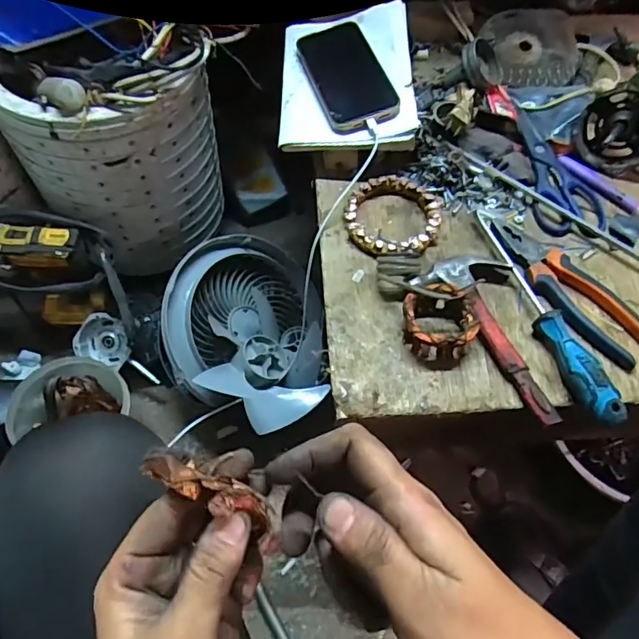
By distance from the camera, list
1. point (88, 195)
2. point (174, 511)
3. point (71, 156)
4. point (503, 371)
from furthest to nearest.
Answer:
point (88, 195) → point (71, 156) → point (503, 371) → point (174, 511)

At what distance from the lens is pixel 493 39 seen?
27.08 inches

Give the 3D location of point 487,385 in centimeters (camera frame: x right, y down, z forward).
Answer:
(15.3, 6.0, 47.0)

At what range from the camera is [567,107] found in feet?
2.004

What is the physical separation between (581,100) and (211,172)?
0.516 metres

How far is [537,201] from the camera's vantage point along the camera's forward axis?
22.49 inches

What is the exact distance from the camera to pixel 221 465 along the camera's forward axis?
8.88 inches

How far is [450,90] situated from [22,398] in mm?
655

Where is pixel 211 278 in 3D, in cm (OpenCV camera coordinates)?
(-15.2, -5.8, 72.6)

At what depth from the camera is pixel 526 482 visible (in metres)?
0.711

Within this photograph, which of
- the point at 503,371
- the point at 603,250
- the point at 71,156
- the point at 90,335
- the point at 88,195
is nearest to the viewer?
the point at 503,371

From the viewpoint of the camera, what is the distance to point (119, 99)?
599 millimetres

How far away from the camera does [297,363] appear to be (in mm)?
726

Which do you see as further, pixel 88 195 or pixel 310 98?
pixel 88 195

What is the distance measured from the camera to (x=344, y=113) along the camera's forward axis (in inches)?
22.41

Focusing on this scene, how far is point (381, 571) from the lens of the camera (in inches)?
7.60

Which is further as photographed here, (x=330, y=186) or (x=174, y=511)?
(x=330, y=186)

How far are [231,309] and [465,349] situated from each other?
37.5 cm

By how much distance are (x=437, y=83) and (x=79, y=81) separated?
43.5 centimetres

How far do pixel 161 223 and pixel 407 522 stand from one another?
68.0 centimetres

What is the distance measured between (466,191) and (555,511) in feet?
1.443

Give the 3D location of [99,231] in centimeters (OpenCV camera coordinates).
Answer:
(-30.0, -12.0, 70.5)

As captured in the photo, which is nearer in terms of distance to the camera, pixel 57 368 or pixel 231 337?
pixel 57 368
